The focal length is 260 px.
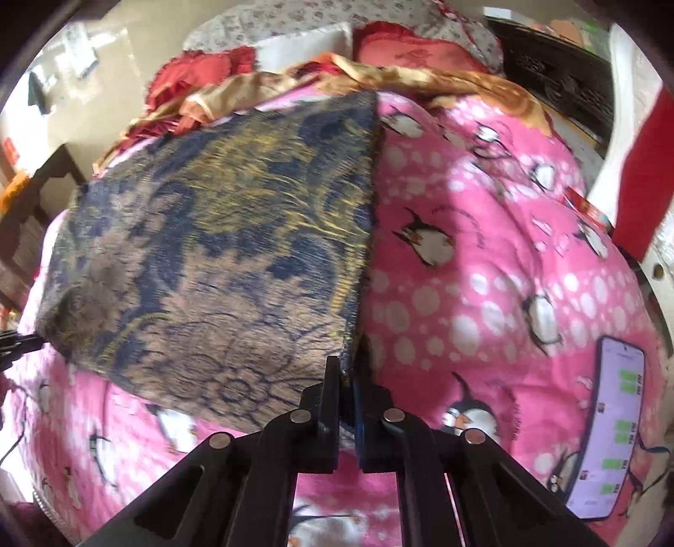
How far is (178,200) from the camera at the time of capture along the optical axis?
0.588 ft

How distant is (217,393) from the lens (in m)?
0.130

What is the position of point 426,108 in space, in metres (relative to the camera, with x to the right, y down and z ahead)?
(0.147, -0.322, 0.334)

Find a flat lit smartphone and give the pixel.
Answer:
[606, 424]

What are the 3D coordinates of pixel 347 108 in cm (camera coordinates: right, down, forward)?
(0.6, -15.2, 16.7)

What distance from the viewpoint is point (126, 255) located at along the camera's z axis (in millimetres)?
179

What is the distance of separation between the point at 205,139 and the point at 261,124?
0.194ft

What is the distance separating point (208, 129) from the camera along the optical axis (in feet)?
0.634

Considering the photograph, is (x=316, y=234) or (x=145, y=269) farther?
(x=145, y=269)

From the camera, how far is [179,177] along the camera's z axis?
0.181 meters

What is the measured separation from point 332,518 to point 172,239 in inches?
8.59

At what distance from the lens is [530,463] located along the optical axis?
113mm

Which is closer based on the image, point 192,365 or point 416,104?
point 192,365

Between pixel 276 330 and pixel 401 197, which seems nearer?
pixel 276 330

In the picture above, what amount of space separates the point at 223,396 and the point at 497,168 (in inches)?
14.72

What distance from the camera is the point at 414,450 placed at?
0.193 feet

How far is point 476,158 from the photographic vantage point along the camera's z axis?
7.90 inches

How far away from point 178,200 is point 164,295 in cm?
8.3
